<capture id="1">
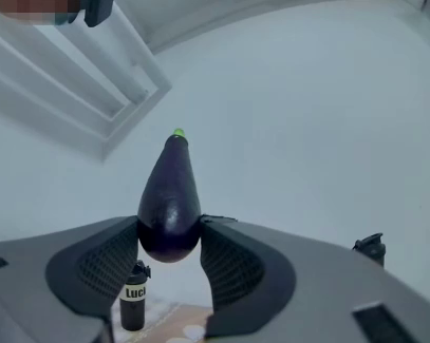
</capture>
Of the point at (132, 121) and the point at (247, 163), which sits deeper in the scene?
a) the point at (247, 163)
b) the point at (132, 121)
b
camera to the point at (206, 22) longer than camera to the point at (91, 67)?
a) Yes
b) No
a
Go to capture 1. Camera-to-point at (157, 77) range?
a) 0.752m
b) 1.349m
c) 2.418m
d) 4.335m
a
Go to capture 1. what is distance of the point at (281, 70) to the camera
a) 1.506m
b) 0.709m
b
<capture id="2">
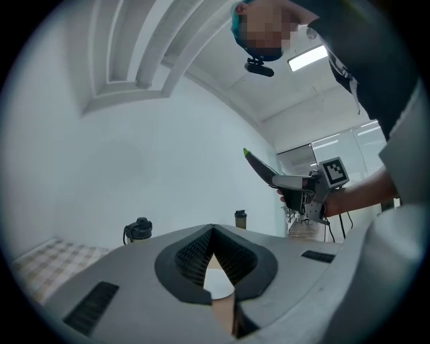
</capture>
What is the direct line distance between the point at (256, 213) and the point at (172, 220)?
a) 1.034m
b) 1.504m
a
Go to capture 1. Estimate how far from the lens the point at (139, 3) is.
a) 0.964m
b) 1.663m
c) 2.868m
a
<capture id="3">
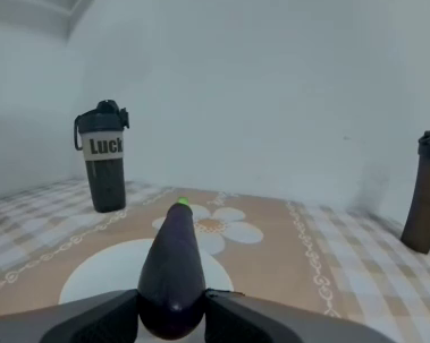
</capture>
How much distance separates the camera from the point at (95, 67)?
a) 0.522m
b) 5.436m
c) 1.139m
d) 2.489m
a
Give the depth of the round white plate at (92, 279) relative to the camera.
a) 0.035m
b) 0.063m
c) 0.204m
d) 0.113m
d
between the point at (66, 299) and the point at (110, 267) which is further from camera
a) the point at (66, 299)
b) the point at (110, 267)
b
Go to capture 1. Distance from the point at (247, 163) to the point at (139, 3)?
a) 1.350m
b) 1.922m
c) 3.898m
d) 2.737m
b
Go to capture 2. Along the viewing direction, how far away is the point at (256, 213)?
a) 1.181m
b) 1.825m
a
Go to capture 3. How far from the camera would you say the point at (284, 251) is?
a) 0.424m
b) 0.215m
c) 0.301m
b
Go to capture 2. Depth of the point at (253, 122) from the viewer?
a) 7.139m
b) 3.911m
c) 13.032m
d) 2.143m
d
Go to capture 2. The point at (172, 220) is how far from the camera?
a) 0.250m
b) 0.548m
b
